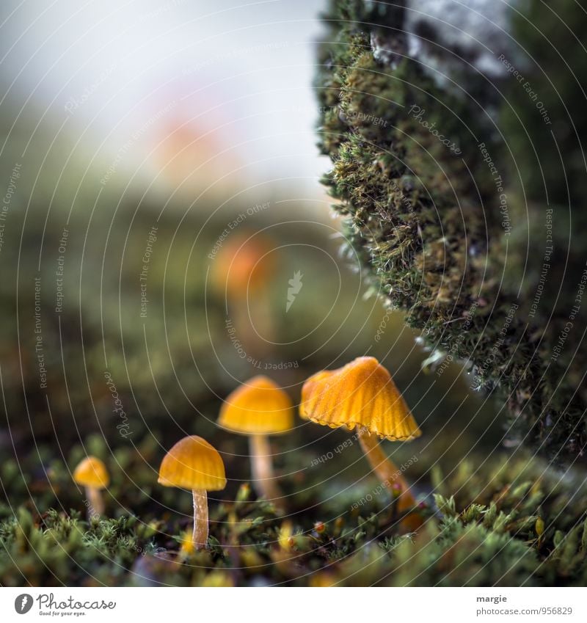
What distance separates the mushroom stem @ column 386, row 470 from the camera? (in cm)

7.1 centimeters

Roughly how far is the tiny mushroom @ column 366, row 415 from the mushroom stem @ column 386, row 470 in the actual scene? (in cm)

1.3 centimeters

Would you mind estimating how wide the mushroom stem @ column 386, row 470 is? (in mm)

2 millimeters

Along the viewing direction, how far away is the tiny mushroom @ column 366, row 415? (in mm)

61 millimeters

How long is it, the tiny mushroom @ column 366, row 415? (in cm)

1.7 centimeters

